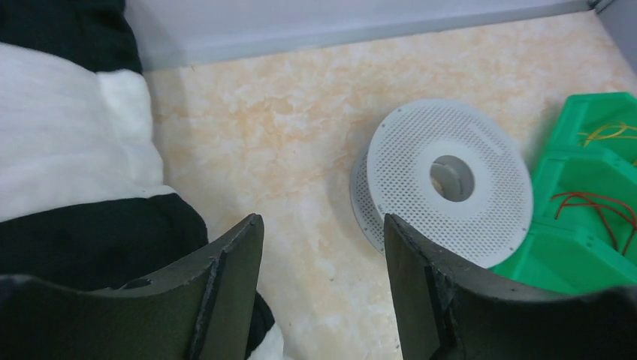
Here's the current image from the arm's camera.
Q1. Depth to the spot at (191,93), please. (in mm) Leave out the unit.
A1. 400

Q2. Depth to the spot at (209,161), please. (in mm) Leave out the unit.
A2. 377

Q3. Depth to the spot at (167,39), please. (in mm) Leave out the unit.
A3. 410

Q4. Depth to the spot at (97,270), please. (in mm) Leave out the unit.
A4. 179

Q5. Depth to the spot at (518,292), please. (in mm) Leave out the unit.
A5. 64

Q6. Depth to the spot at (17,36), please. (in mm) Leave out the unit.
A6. 238

